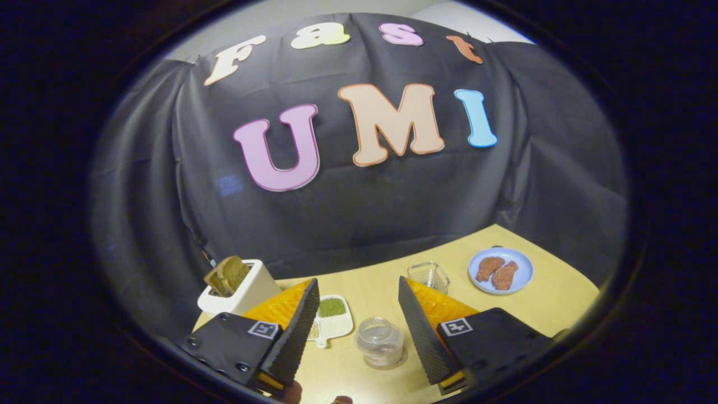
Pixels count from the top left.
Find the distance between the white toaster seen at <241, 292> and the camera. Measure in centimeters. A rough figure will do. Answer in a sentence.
The camera is separated from the white toaster seen at <241, 292> by 26cm.
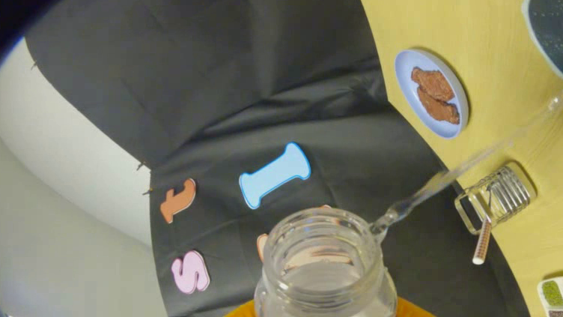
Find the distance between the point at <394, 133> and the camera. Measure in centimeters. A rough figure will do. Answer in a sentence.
The camera is separated from the point at <394, 133> by 74cm.
